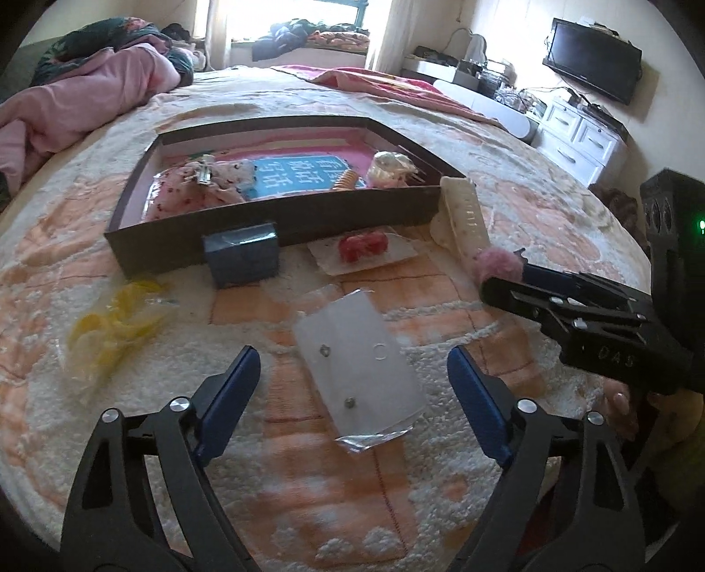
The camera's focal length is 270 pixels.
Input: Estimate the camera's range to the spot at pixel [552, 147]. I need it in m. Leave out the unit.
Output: 1.189
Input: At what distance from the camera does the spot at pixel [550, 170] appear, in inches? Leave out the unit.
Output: 24.0
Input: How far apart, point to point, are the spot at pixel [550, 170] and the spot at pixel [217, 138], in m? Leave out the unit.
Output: 0.852
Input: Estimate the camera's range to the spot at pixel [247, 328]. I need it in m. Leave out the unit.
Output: 0.131
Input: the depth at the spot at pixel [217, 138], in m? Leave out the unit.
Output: 0.281
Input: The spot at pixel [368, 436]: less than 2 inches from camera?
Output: No.
